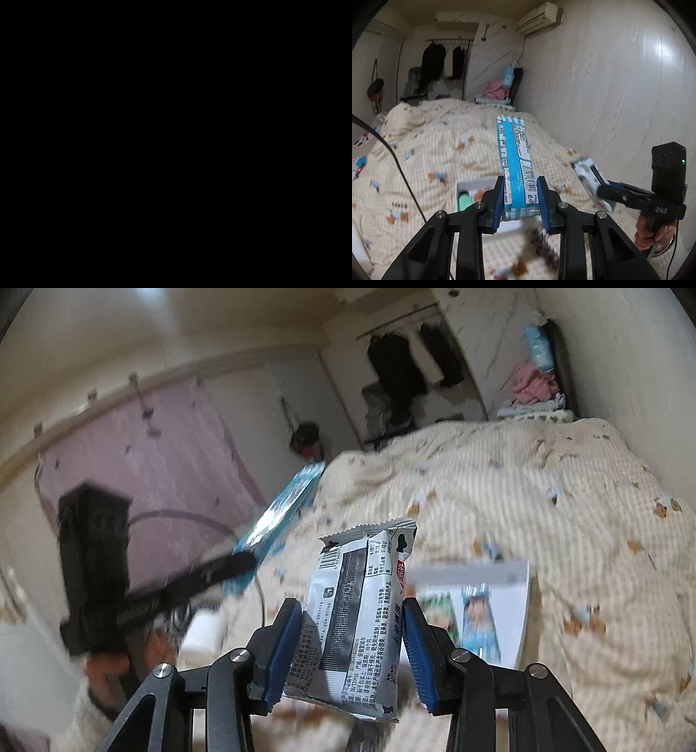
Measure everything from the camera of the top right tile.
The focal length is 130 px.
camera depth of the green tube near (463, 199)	11.7 inches.
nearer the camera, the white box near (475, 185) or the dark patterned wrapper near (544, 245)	The dark patterned wrapper.
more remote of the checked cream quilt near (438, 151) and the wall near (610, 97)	The wall.
